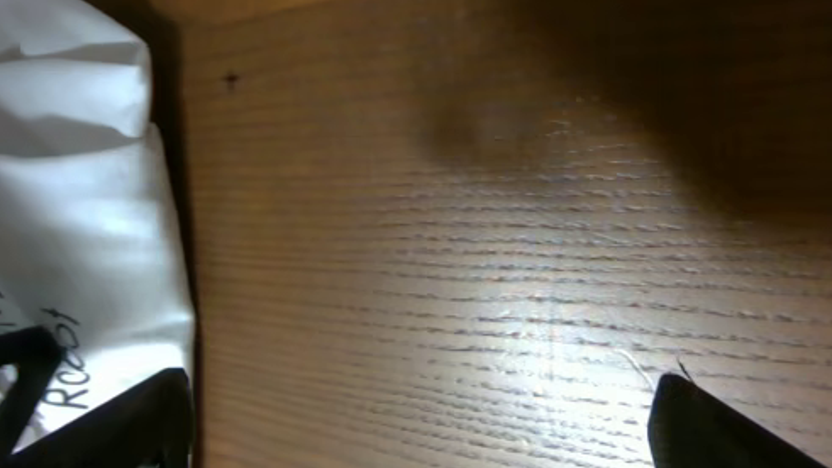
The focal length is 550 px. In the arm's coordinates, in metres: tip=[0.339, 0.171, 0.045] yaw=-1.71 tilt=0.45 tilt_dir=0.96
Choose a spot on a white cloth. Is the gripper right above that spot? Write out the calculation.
White cloth: at (33, 226)
Where the gripper would land: (506, 302)
Offset right in the image ≈ -0.138 m
Offset up in the image ≈ 0.014 m
Image right, in the arm's axes = (cos(yaw), sin(yaw)) = (cos(-1.71), sin(-1.71)) = (-0.139, -0.990)
Image up, in the arm's axes = (-sin(yaw), cos(yaw)) = (0.990, -0.139)
Move = offset right × image right + offset up × image up = -0.138 × (-0.139, -0.990) + 0.014 × (0.990, -0.139) = (0.033, 0.135) m
New position = tip + move = (0.339, 0.171) + (0.033, 0.135) = (0.372, 0.306) m
Distance to move = √(0.033² + 0.135²) = 0.139 m
Lined up (within 0.02 m)? 0.139 ≥ 0.02, so no
